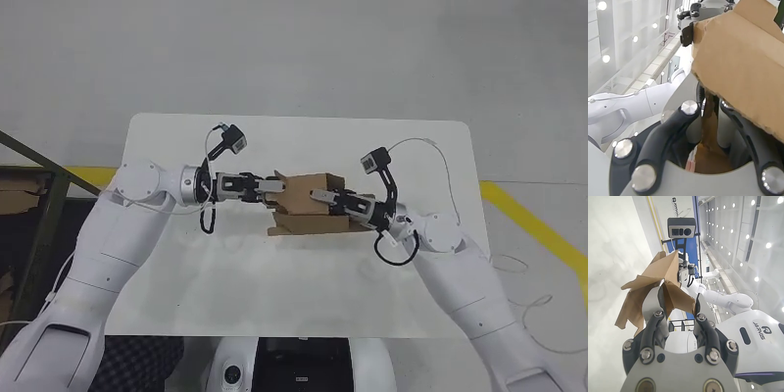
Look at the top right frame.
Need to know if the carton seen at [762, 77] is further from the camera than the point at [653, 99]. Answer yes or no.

no

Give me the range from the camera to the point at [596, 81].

approx. 480cm

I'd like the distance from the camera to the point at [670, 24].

approx. 661cm

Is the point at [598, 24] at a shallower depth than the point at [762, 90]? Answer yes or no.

no

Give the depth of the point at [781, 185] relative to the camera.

approx. 6cm

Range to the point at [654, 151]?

approx. 7cm

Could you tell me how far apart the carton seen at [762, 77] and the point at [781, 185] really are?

approx. 4cm

